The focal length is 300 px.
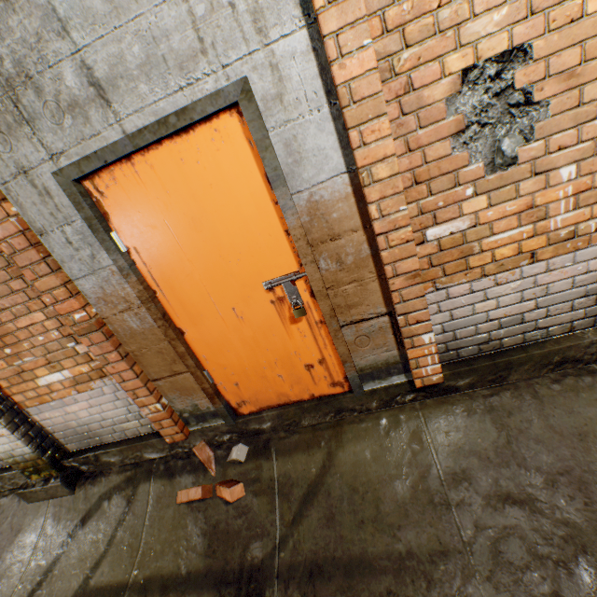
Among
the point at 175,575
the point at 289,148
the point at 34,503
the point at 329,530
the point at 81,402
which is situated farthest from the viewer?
the point at 34,503

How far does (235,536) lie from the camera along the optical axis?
230 cm

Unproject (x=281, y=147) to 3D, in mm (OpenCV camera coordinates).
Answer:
(-93, -816, 1617)

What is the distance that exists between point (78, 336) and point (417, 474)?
2661 millimetres

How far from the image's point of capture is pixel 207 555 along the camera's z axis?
2.28m

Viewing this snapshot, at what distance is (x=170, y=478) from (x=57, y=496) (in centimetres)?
136

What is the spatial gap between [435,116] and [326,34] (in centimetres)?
68

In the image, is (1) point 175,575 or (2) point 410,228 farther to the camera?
(1) point 175,575

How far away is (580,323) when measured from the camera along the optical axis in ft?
6.93

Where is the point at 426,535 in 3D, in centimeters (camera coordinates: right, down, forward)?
(82, 152, 191)

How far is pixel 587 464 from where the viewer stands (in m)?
1.86

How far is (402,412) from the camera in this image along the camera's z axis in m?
2.38

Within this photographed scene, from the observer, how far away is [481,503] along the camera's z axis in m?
1.93

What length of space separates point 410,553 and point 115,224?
2.79m

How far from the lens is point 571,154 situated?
1632mm

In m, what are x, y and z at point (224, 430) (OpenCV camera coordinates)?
(-0.67, 1.20, 2.71)

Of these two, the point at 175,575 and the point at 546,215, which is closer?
the point at 546,215

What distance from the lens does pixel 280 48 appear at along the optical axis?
1.42 m

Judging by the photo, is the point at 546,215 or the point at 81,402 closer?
the point at 546,215

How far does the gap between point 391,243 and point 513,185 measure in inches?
30.3

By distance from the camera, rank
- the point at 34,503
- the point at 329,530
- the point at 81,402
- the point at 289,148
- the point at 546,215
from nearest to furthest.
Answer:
the point at 289,148 < the point at 546,215 < the point at 329,530 < the point at 81,402 < the point at 34,503

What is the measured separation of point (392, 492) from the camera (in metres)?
2.13

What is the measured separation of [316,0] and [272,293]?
1490mm
